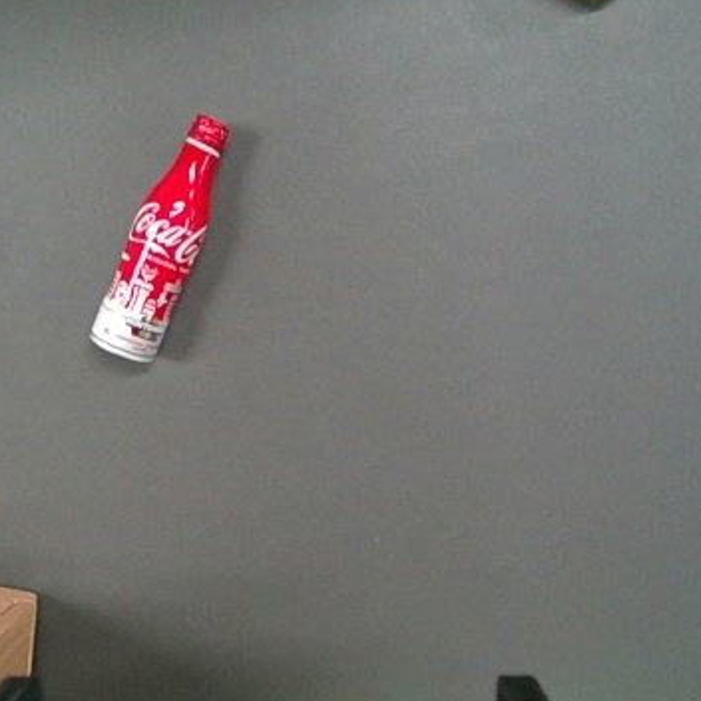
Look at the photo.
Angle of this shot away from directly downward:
5°
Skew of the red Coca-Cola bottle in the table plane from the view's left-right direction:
65°
